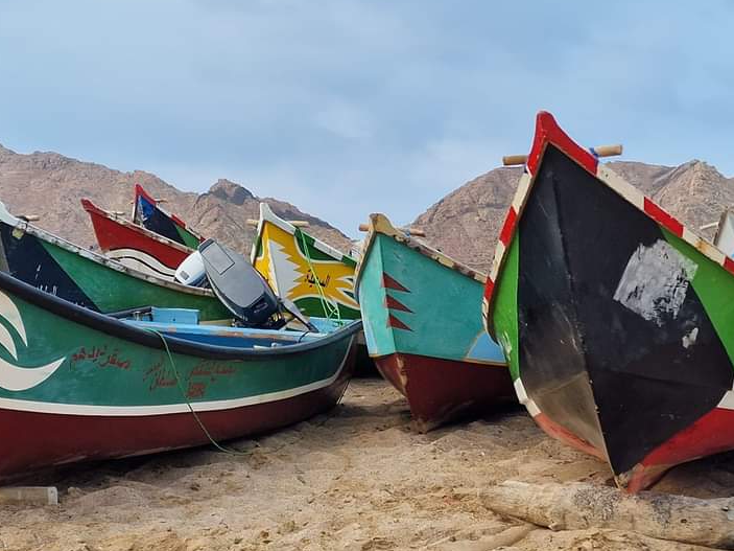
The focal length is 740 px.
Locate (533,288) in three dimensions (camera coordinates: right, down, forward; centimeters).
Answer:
(88, 7, 392)

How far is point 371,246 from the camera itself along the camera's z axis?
622 centimetres

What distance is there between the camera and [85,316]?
4136mm

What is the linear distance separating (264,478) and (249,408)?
0.95 m

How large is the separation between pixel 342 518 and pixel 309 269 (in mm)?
6710

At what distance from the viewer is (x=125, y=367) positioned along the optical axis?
14.5ft

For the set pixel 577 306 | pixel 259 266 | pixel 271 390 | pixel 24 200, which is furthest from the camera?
pixel 24 200

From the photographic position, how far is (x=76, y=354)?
4.15 meters

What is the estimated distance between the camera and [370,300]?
6.60 metres

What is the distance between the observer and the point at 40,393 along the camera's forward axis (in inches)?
157

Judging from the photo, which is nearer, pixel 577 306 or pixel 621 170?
pixel 577 306

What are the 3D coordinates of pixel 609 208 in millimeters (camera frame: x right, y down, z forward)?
(1173, -322, 3605)

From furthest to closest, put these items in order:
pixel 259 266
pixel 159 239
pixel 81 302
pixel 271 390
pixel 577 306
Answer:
pixel 159 239, pixel 259 266, pixel 81 302, pixel 271 390, pixel 577 306

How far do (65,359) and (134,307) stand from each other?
13.0 feet

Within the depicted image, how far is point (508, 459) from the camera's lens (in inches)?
206

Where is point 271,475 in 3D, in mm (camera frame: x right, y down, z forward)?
(-636, 1337, 4906)

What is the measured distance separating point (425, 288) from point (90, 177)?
38362 millimetres

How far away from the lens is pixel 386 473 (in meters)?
4.93

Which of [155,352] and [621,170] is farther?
[621,170]

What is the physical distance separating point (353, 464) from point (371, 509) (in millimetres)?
1192

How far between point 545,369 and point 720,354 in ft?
2.91

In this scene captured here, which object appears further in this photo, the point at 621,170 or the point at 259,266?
the point at 621,170

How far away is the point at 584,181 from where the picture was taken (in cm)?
359
